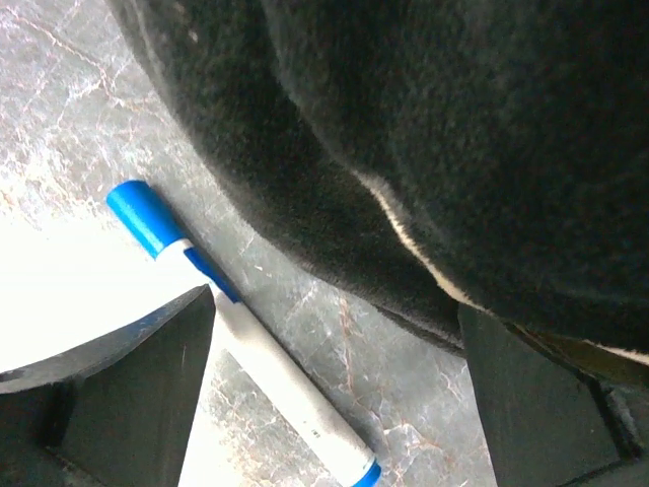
Input: To get my fingers lined up with the blue cap at (135, 203), which way and how far do I move sideways?
A: 75 mm to the right
B: 75 mm to the left
Output: B
Input: How far in front of the tool tip does the blue cap at (135, 203) sit along the tool axis, ignoring sideways offset?
A: 18 mm
B: 34 mm
Output: B
